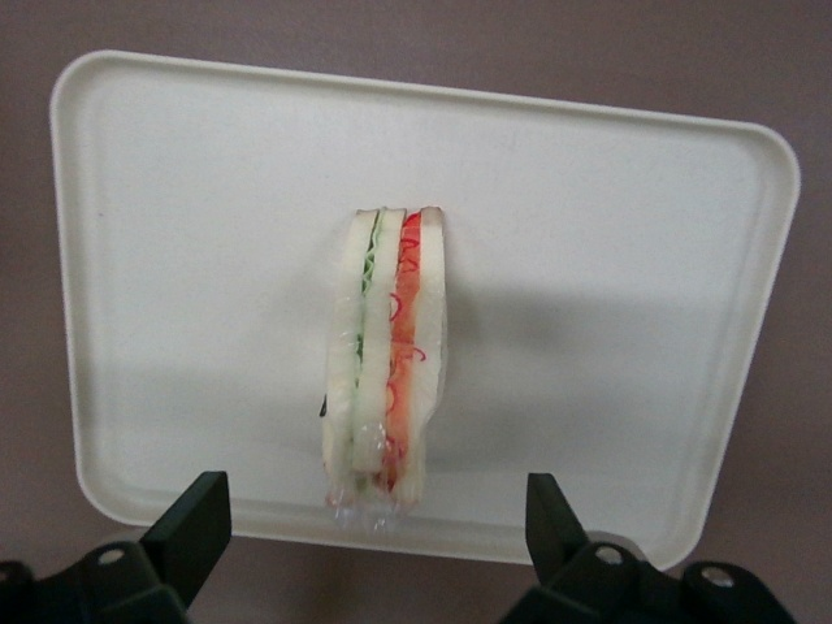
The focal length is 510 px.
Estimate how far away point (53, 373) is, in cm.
29.8
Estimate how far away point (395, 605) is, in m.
0.34
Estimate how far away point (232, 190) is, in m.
0.27
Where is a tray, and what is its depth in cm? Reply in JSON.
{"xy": [598, 325], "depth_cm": 28.4}
